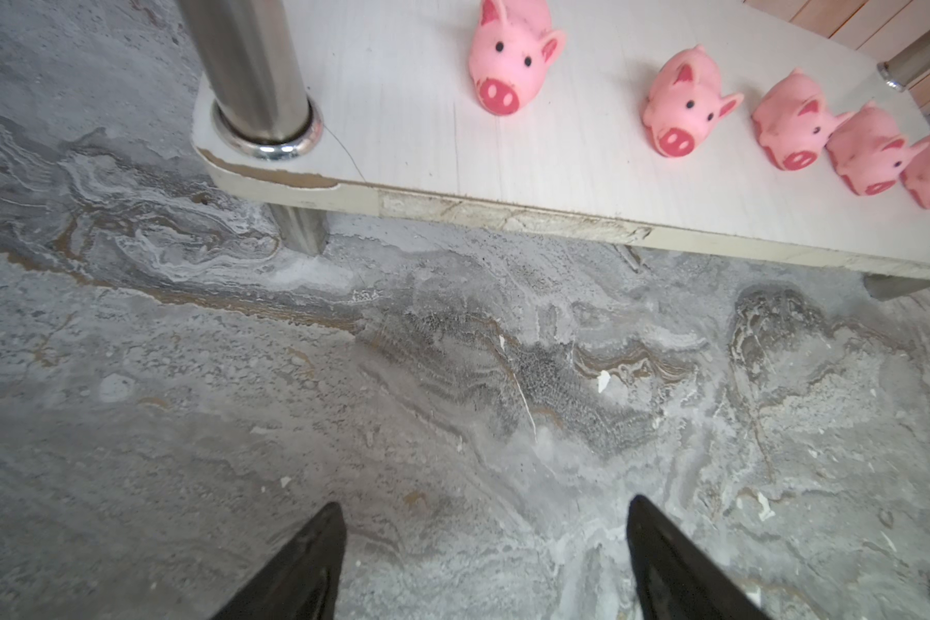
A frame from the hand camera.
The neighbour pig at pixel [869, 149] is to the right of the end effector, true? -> yes
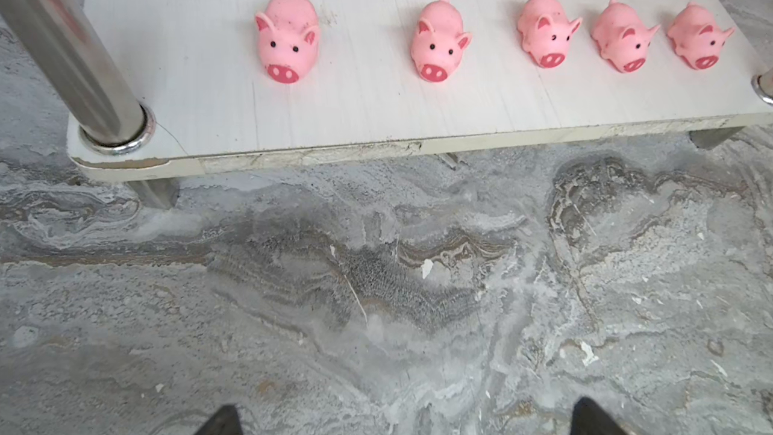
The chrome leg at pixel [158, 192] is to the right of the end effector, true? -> no
